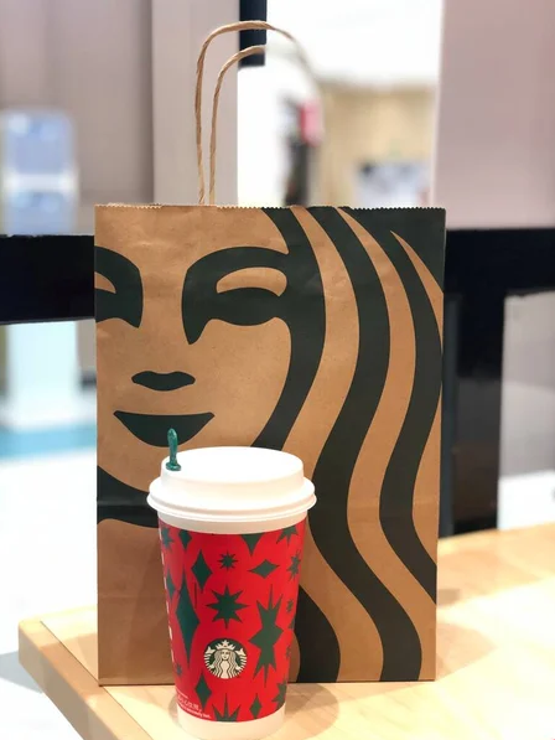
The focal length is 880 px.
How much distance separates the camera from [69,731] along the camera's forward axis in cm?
87

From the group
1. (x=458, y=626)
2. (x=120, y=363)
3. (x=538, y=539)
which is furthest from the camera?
(x=538, y=539)

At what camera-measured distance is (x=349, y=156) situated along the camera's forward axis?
3.74ft

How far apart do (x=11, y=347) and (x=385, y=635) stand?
3.10 feet

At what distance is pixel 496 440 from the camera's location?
1.20 meters

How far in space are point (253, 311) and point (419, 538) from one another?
0.22 metres

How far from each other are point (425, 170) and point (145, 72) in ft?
1.37

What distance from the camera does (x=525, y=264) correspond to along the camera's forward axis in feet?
3.87

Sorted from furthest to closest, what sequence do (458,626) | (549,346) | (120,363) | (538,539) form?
(549,346)
(538,539)
(458,626)
(120,363)

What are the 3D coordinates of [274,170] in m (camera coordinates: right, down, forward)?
(0.00, -0.25, 1.10)

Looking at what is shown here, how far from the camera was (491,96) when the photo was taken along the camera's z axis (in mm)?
1167

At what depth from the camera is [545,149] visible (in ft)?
4.02

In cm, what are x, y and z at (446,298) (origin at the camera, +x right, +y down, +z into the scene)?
(22, -9, 112)

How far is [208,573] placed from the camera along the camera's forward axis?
1.90 ft

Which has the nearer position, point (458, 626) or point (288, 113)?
point (458, 626)

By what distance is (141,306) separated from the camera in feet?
2.16

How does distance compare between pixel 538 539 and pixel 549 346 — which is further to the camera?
pixel 549 346

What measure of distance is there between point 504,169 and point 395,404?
62 cm

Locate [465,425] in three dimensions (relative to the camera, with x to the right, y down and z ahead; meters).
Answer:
(0.25, 0.07, 1.17)

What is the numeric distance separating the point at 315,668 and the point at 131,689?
5.7 inches

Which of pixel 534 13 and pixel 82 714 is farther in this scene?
pixel 534 13

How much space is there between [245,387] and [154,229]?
0.45 ft

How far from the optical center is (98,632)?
68 centimetres
